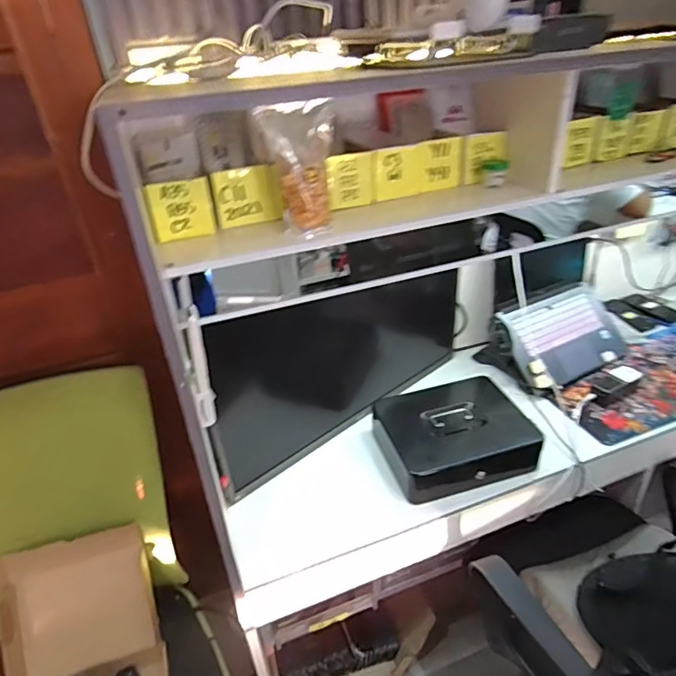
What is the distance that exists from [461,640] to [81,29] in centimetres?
177.7

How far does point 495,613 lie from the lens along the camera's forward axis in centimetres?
101.3

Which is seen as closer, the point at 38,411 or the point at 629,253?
the point at 38,411

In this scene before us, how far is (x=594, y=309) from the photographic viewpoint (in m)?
1.352

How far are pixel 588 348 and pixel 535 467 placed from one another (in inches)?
18.43

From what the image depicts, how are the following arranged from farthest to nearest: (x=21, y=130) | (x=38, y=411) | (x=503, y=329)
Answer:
(x=503, y=329), (x=38, y=411), (x=21, y=130)

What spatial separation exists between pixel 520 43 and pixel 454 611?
153.2 cm

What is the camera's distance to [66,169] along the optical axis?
2.972 feet

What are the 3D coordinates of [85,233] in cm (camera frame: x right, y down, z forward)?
(-51.4, -21.2, 99.5)

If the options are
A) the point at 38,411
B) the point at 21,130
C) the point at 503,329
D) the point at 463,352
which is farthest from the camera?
the point at 463,352

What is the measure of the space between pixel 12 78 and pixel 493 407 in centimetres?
109.2

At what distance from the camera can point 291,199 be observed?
2.526 ft

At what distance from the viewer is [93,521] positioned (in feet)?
3.317

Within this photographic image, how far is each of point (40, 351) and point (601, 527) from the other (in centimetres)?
133.5

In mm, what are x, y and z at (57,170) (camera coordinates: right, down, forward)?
(-519, -310, 905)

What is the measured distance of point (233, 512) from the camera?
99.4 centimetres

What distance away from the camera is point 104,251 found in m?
1.018

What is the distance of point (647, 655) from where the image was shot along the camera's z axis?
823 millimetres

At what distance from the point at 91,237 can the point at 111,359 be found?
0.289 meters

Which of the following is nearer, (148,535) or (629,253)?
(148,535)

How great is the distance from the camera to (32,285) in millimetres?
1036

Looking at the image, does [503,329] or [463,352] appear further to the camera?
[463,352]

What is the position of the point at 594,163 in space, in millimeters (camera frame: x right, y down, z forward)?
(562, -382, 1072)
